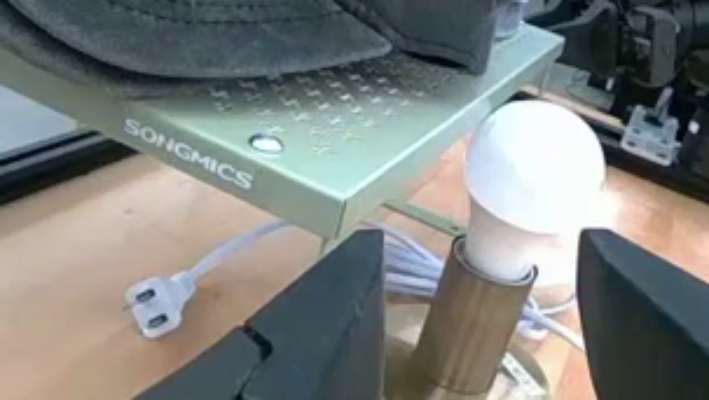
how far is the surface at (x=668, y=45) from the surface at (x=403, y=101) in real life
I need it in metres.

0.361

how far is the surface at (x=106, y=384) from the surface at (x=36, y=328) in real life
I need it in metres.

0.046

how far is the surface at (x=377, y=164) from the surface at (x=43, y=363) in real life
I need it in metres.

0.197

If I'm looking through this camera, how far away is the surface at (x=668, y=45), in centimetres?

53.9

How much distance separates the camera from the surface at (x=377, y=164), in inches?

8.2

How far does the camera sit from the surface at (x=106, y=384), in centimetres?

32.8

